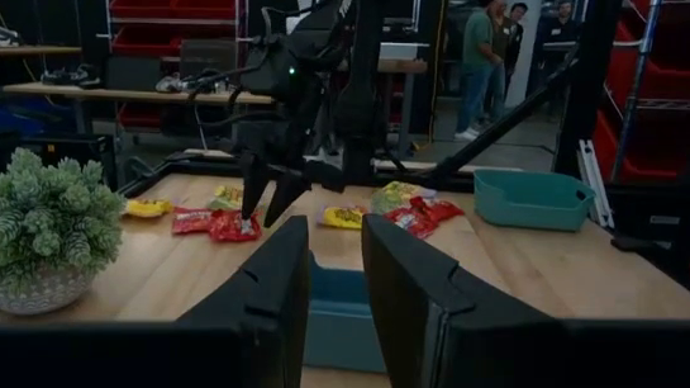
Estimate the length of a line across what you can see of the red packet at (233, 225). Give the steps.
True size ≈ 6.8 cm
Endpoints: (210, 225), (260, 225)
Apparent size = 260 - 210 = 50 px
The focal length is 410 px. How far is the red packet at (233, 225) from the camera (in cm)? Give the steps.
Distance from the camera = focal length × true size / apparent size = 410 × 6.8 / 50 = 55.8 cm
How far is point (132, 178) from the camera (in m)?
0.734
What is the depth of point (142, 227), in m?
0.562
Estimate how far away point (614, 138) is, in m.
1.532
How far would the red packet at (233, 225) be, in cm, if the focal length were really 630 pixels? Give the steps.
Distance from the camera = focal length × true size / apparent size = 630 × 6.8 / 50 = 85.7 cm
